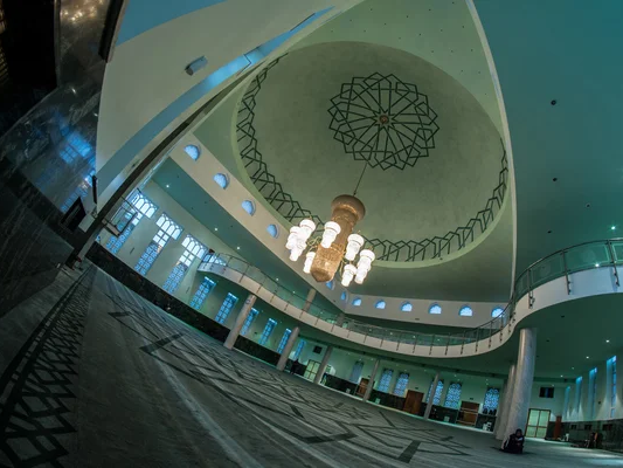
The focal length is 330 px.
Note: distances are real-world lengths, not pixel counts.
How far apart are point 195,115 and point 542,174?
27.0ft

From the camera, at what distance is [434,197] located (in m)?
17.9

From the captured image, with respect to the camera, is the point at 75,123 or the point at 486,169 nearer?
the point at 75,123

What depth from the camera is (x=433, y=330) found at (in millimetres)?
18960

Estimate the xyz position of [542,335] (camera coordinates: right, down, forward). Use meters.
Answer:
(5.61, 2.45, 7.85)

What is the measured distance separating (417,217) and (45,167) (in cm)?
1858

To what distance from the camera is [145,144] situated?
4.96m

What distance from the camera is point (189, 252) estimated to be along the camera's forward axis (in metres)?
17.9

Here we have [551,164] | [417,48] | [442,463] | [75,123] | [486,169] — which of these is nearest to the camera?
[75,123]

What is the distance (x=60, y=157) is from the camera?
208cm

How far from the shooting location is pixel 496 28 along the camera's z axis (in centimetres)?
615

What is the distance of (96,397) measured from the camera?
134 centimetres

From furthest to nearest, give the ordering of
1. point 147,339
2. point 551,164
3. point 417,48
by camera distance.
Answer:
point 417,48 → point 551,164 → point 147,339

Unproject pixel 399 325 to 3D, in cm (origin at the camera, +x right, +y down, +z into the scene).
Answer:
(541, 563, 2007)

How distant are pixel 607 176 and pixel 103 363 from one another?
32.7 feet

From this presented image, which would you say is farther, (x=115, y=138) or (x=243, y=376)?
(x=243, y=376)

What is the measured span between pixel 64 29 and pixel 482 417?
21.4m

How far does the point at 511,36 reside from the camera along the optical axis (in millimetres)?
6160

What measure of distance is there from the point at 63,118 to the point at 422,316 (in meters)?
19.3

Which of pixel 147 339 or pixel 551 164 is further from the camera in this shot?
pixel 551 164

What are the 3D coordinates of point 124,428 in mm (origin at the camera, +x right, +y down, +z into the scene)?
(-647, 674, 1149)

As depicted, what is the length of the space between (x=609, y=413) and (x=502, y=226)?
254 inches

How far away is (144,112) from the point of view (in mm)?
3631
